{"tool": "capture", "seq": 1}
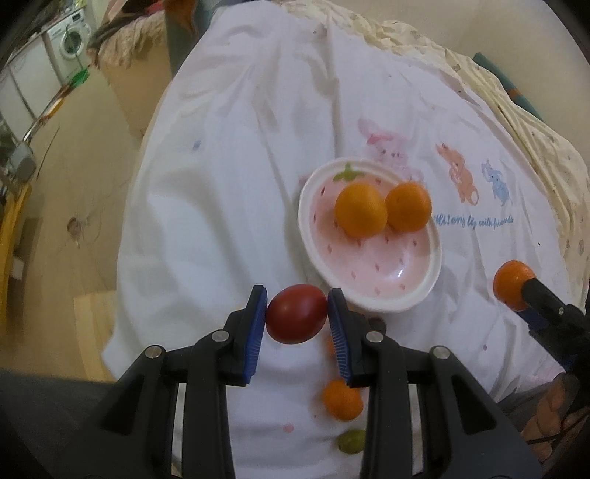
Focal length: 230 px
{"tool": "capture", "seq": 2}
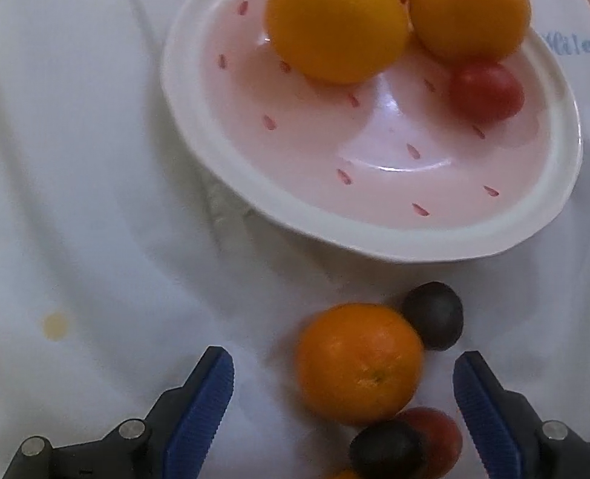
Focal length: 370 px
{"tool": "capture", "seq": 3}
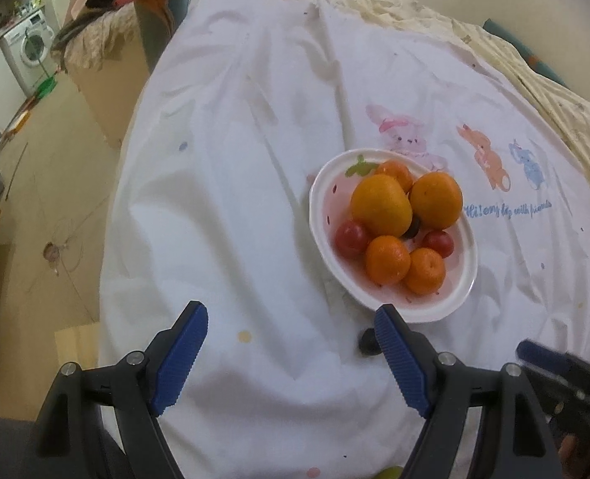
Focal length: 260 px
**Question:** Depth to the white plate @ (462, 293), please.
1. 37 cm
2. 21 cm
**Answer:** 2

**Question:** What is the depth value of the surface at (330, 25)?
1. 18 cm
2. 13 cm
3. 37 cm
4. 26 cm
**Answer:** 3

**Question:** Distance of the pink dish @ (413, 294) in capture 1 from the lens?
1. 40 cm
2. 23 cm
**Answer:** 2

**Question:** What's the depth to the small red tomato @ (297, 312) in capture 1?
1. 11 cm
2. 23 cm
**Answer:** 1

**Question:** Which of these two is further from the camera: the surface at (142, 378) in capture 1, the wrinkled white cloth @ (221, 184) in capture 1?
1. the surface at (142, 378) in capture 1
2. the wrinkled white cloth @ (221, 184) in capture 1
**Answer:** 2

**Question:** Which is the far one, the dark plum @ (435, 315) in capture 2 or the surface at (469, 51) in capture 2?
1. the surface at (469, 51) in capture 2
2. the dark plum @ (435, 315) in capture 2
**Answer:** 1

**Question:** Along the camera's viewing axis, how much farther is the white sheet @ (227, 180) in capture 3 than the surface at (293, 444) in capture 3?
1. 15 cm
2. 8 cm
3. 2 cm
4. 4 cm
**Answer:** 2

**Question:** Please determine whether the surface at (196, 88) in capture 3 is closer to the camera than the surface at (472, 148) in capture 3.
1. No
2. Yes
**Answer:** 2

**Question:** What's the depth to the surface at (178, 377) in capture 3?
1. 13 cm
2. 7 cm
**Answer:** 2

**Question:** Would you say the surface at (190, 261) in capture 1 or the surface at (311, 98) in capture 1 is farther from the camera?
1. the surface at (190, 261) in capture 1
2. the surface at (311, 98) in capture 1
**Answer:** 2

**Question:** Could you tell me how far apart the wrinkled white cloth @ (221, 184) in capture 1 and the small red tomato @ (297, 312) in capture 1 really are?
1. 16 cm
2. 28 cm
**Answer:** 1

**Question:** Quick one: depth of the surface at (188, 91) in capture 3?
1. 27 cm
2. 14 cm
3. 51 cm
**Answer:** 1

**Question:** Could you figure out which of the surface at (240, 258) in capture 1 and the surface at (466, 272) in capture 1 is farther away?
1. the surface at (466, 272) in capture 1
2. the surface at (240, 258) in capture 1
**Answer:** 1

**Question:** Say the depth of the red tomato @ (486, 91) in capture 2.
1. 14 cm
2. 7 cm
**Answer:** 1

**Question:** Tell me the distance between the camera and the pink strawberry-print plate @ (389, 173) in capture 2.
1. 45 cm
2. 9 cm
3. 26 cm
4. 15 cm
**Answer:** 4

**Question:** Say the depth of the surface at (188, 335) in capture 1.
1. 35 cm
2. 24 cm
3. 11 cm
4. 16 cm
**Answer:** 4

